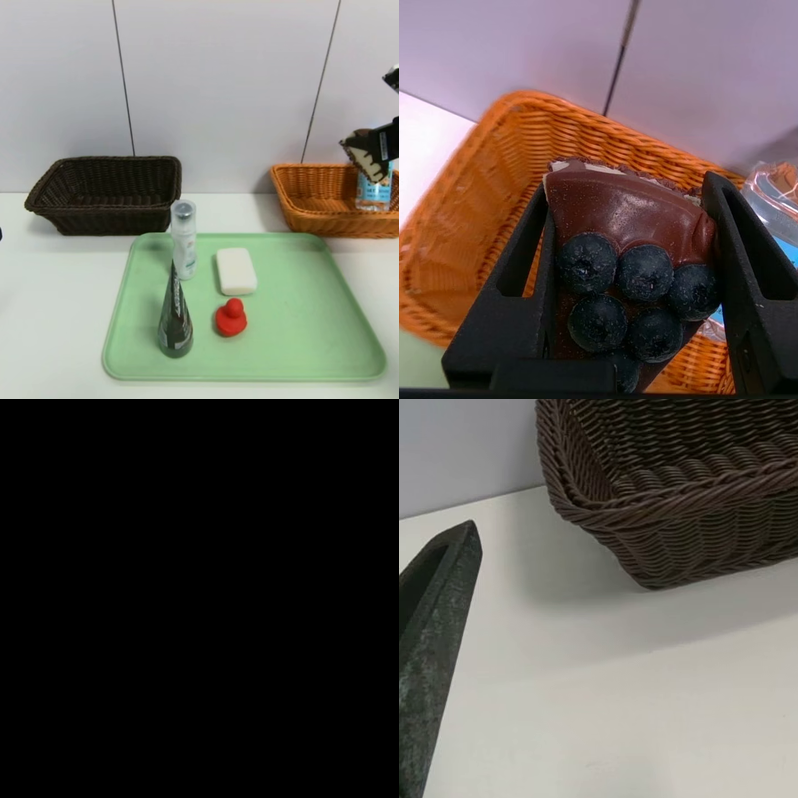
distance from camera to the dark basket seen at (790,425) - 46.3 cm.
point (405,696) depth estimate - 8.5 cm.
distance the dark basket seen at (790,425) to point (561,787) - 33.9 cm.
